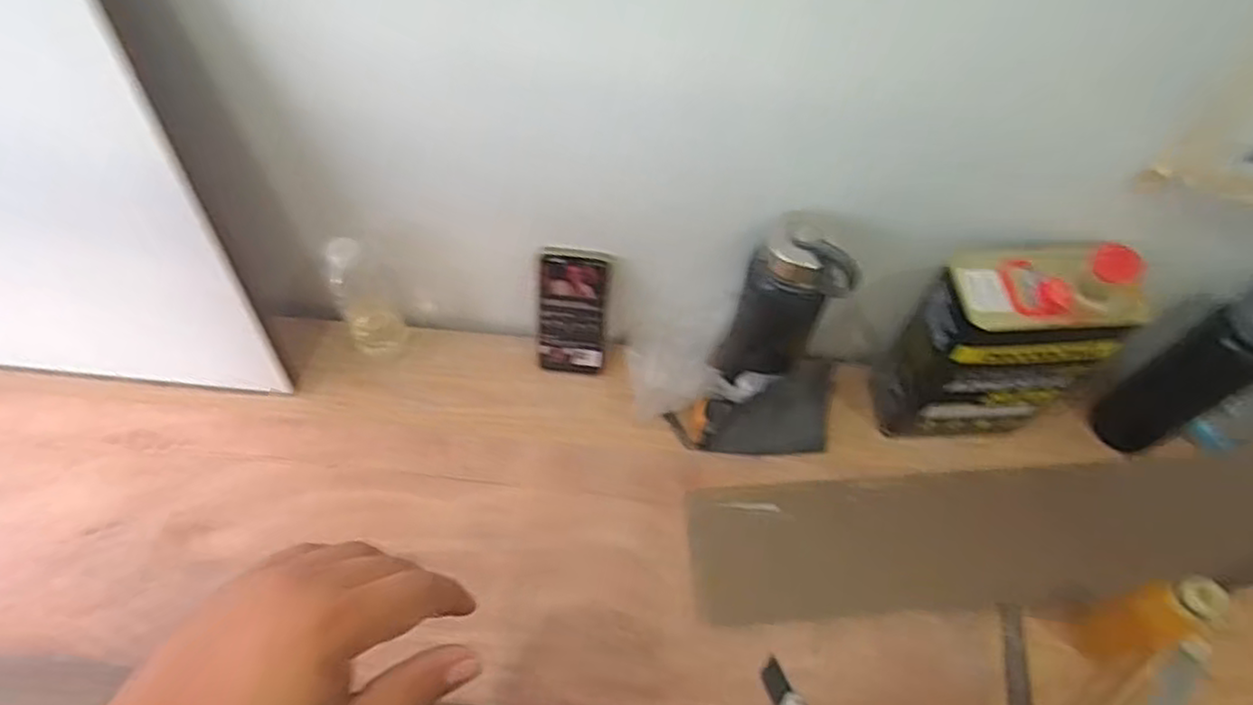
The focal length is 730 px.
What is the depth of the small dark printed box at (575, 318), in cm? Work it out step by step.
Edges: (577, 249), (565, 371)
Real span ≈ 13.9 cm
Apparent span = √((577 - 565)² + (371 - 249)²) = 123 px
Distance = focal length · real span / apparent span = 730 · 13.9 / 123 = 82.5 cm
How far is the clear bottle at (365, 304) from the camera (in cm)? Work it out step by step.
Edges: (339, 237), (389, 354)
Real span ≈ 14.5 cm
Apparent span = √((389 - 339)² + (354 - 237)²) = 127 px
Distance = focal length · real span / apparent span = 730 · 14.5 / 127 = 83.3 cm
